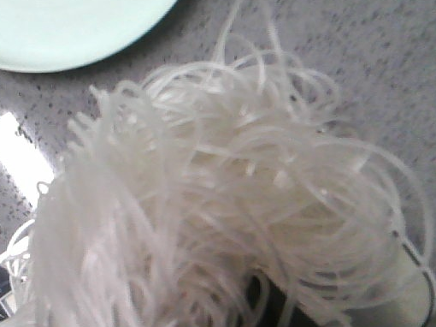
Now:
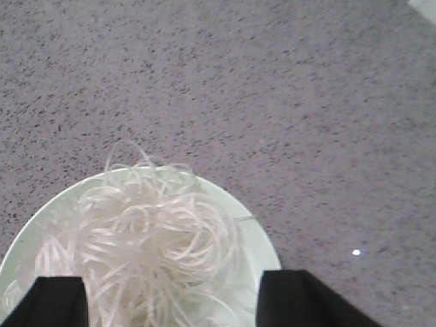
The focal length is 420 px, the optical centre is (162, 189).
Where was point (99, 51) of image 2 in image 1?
out of view
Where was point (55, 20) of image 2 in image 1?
out of view
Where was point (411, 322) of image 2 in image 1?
out of view
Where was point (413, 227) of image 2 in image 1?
out of view
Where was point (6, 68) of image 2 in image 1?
out of view
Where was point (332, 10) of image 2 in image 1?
out of view
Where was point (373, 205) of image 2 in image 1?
out of view
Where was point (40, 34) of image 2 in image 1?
out of view
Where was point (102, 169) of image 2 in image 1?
out of view
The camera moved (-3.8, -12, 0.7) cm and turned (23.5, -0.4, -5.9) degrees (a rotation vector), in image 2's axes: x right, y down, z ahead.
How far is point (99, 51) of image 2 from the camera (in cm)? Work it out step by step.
Match in image 1: out of view, so can't triangulate
Depth ≈ 38.4 cm
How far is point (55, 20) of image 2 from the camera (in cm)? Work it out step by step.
Match in image 1: out of view, so can't triangulate
Depth ≈ 40.4 cm
